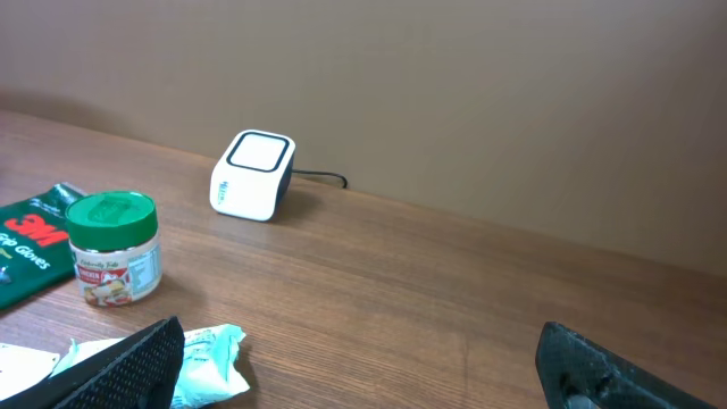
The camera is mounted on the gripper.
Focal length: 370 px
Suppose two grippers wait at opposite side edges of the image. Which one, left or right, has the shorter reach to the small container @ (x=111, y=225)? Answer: left
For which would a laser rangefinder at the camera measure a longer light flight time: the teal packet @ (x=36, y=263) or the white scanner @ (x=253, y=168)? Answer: the white scanner
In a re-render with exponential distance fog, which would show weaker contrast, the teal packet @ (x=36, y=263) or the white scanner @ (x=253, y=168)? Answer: the white scanner
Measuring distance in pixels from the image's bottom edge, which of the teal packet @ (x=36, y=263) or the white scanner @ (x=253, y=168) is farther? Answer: the white scanner
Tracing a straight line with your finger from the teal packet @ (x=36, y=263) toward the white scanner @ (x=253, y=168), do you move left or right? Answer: right
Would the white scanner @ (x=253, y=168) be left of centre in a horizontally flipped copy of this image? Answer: no
